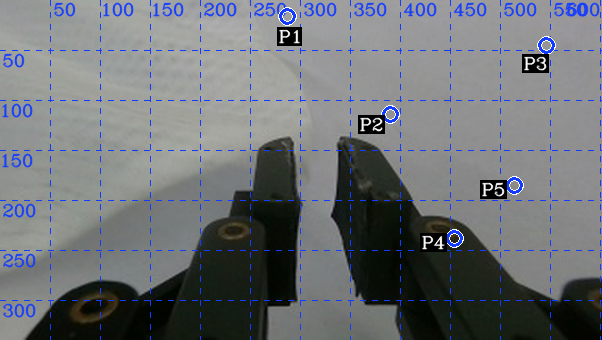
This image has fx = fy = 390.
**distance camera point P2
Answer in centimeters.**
16.5 cm.

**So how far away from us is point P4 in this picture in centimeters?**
7.0 cm.

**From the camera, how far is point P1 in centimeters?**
19.5 cm.

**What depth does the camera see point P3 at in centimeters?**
16.9 cm.

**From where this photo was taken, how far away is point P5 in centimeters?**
14.6 cm.

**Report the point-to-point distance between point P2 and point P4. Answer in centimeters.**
10.3 cm.

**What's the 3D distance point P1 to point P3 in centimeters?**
12.0 cm.

